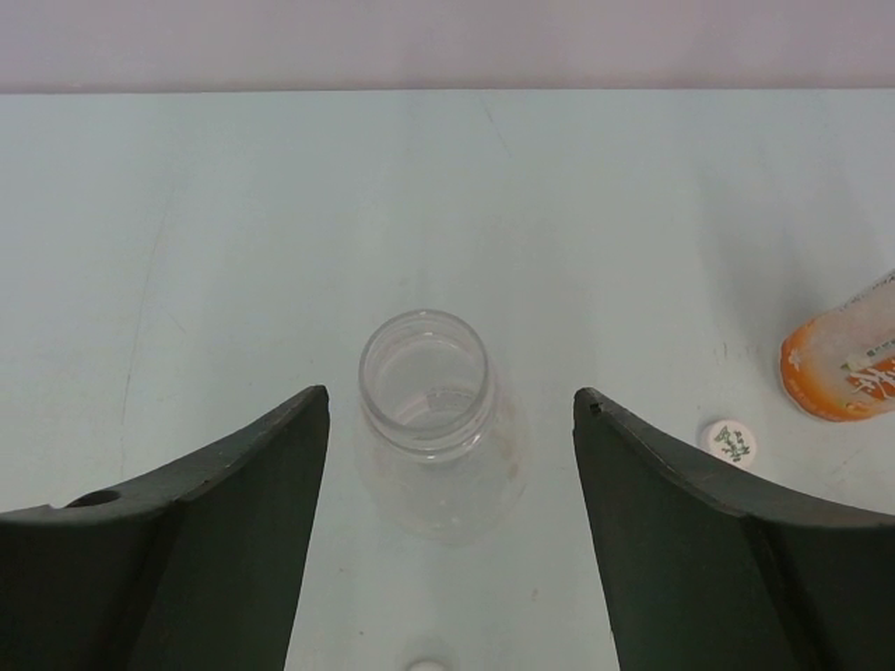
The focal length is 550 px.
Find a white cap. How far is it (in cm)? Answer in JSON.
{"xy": [729, 439], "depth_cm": 32.4}
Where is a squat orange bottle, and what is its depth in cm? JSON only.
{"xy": [836, 359], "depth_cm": 29.1}
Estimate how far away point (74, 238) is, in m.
0.39
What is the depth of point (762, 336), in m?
0.36
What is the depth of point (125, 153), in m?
0.42
